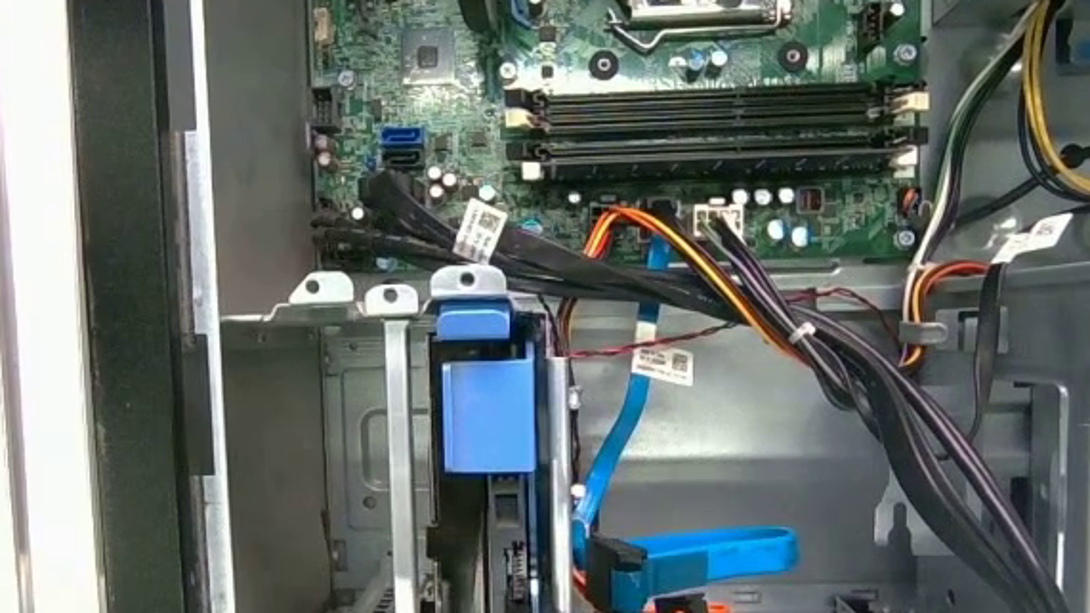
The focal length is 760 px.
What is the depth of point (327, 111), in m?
0.309
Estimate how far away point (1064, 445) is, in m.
0.221
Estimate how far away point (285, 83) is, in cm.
28.6
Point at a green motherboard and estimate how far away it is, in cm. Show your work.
Pixel: (398, 56)
Endpoints: (315, 86), (915, 86)
Apparent size = 915 - 315 = 600 px
Real size ≈ 23.7 cm
Distance = focal length * real size / apparent size = 760 * 23.7 / 600 = 30.0 cm
